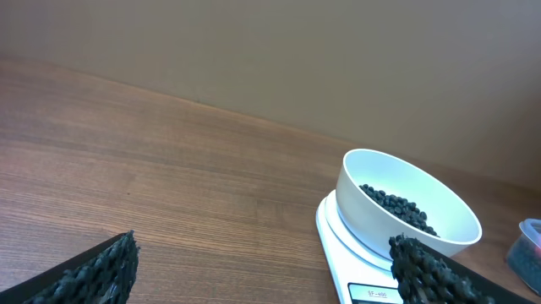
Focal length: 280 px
Relative to my gripper, is the bowl at x=373, y=168 on the left or the right?
Answer: Right
how far forward must the claw go to be level with the bowl at x=373, y=168
I need it in meters. Round it.
Answer: 0.28 m
What is the full left/right, up/down, forward/back move of the jaws toward the white scale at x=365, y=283, in meters? Round it.
Answer: 0.10 m right; 0.18 m down; 0.13 m forward
